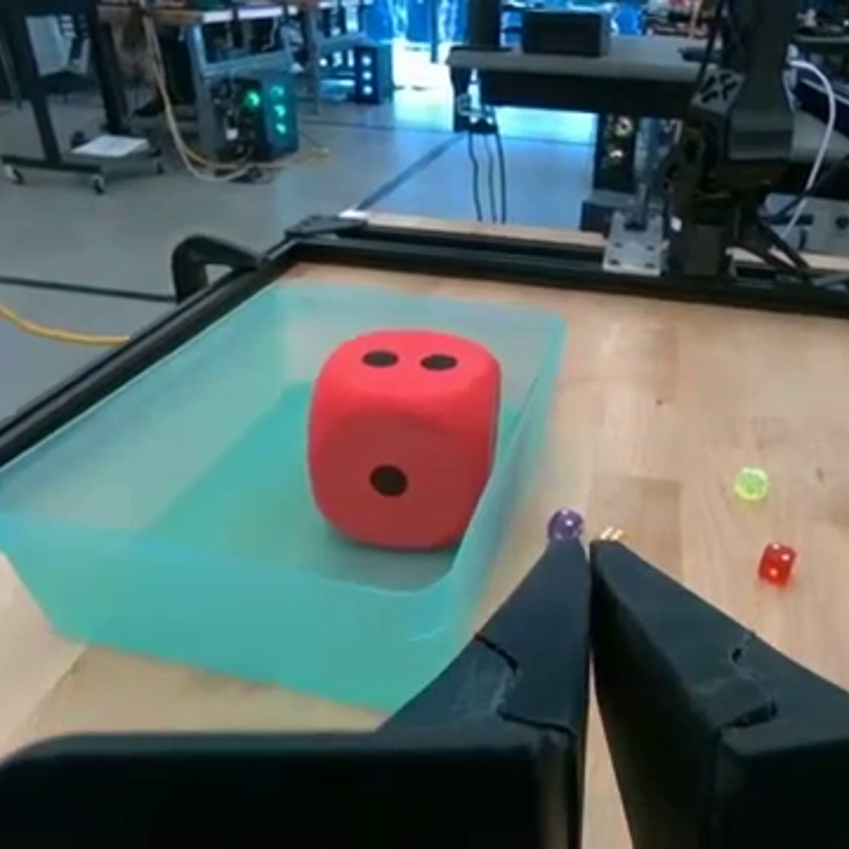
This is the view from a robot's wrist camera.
If the teal tray @ <185, 522> were picked up and set down at the red die @ <409, 380>, it would have traveled across the image to the right.
Along the image's vertical axis, the red die @ <409, 380> is displaced from the teal tray @ <185, 522> in this direction: up.
